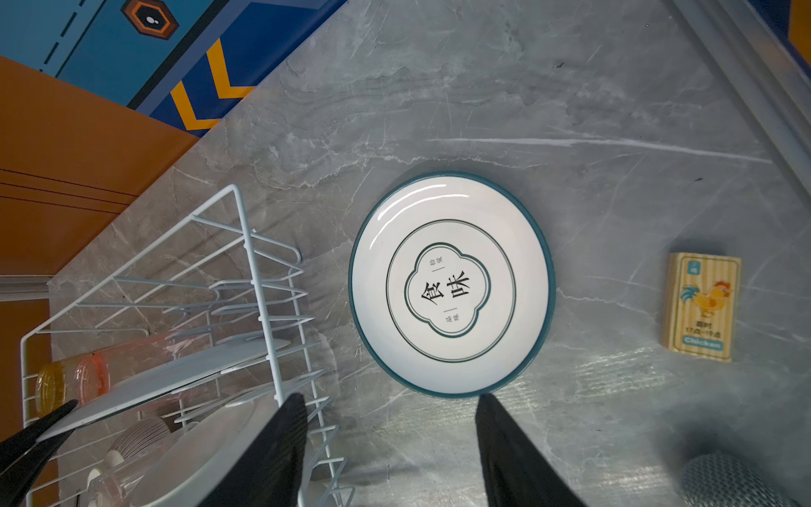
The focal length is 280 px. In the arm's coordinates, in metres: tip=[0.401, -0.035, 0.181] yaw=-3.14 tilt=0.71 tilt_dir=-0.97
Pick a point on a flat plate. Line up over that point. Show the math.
Flat plate: pixel (453, 286)
Where the gripper would land: (476, 328)
Offset right in the picture: about -0.018 m
Offset up in the picture: about 0.033 m
Picture right, in the arm's axes = (cos(yaw), sin(yaw)) = (cos(-3.14), sin(-3.14)) = (-1.000, -0.002)
Picture up, in the arm's axes = (-sin(yaw), cos(yaw)) = (0.002, -1.000)
Move = offset right * picture right + offset up * picture up = -0.018 * (-1.000, -0.002) + 0.033 * (0.002, -1.000) = (0.018, -0.033) m
New position = tip + move = (0.401, -0.035) + (0.018, -0.033) = (0.419, -0.068) m
Distance to move = sqrt(0.018^2 + (-0.033)^2) = 0.038 m
Lined up already (within 0.02 m)? 0.038 >= 0.02, so no
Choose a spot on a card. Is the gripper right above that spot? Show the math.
Card: pixel (702, 307)
Where the gripper would land: (476, 328)
Offset right in the picture: about 0.139 m
Offset up in the picture: about 0.023 m
Picture right, in the arm's axes = (cos(yaw), sin(yaw)) = (cos(-3.14), sin(-3.14)) = (-1.000, -0.002)
Picture up, in the arm's axes = (-sin(yaw), cos(yaw)) = (0.002, -1.000)
Move = offset right * picture right + offset up * picture up = 0.139 * (-1.000, -0.002) + 0.023 * (0.002, -1.000) = (-0.139, -0.023) m
New position = tip + move = (0.401, -0.035) + (-0.139, -0.023) = (0.262, -0.058) m
Distance to move = sqrt((-0.139)^2 + (-0.023)^2) = 0.141 m
Lined up (within 0.02 m)? 0.141 >= 0.02, so no
